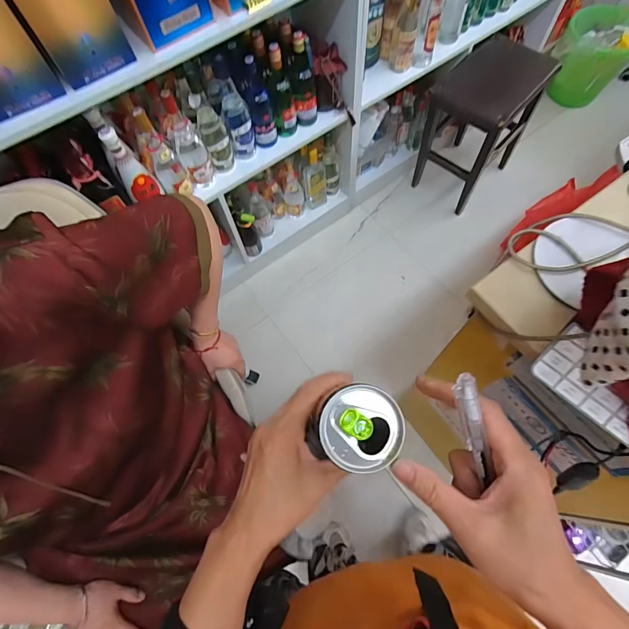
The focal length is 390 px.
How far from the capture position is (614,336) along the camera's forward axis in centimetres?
32.0

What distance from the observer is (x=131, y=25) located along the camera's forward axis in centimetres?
68.3

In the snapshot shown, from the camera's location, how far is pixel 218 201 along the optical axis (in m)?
1.100

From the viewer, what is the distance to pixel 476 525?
0.761 feet

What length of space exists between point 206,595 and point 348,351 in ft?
4.442

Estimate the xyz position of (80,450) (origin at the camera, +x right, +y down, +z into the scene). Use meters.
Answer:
(-0.299, 0.174, 0.491)

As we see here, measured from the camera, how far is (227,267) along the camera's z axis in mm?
1367

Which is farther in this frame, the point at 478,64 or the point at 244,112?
the point at 478,64

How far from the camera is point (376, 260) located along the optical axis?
5.125 feet

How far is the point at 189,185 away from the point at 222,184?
96 millimetres

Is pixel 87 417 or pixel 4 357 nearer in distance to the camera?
pixel 4 357

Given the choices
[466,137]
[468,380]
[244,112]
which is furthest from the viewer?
[466,137]

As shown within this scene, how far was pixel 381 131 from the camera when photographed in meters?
1.435

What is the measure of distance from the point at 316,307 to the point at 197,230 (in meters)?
1.024

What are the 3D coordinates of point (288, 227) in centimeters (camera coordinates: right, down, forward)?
(-9.8, -33.3, 147.8)

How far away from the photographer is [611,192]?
555 mm

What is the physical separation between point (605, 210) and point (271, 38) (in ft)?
2.887

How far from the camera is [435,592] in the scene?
1.489 feet

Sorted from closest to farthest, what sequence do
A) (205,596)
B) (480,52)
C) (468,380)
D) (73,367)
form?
(468,380)
(205,596)
(73,367)
(480,52)

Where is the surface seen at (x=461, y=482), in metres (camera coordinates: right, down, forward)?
(0.106, 0.122, 0.278)

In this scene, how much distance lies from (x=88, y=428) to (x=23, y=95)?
592mm

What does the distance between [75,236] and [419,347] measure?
1.354 meters

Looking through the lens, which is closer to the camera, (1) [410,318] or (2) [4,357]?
(2) [4,357]
